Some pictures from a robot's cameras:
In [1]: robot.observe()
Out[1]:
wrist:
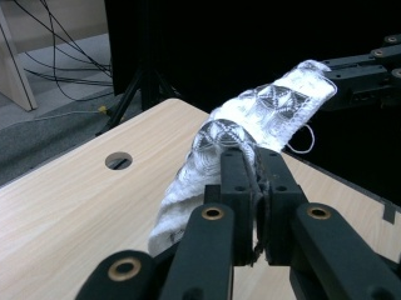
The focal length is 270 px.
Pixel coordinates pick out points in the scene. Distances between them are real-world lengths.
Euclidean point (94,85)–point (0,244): 1.65 metres.
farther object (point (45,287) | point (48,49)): Point (48,49).
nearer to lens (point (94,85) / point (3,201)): Point (3,201).
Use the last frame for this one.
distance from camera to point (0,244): 0.40 metres.
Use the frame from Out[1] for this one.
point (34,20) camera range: 1.42 metres.
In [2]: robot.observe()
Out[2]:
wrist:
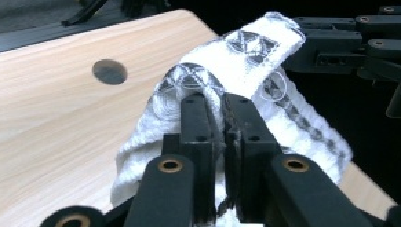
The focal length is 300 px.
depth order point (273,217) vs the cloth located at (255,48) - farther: The cloth located at (255,48).
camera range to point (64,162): 0.32 metres.
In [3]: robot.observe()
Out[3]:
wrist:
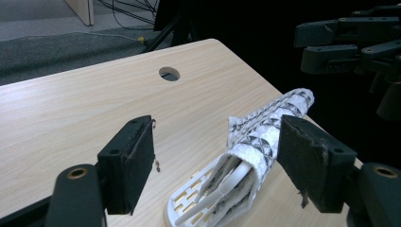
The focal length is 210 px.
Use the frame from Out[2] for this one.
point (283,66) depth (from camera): 0.17 metres.
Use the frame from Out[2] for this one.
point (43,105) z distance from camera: 0.35 metres.
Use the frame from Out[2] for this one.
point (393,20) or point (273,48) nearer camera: Point (273,48).
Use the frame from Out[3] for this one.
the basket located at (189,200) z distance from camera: 0.29 metres.
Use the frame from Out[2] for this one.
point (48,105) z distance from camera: 0.35 metres.
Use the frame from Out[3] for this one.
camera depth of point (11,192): 0.25 metres.
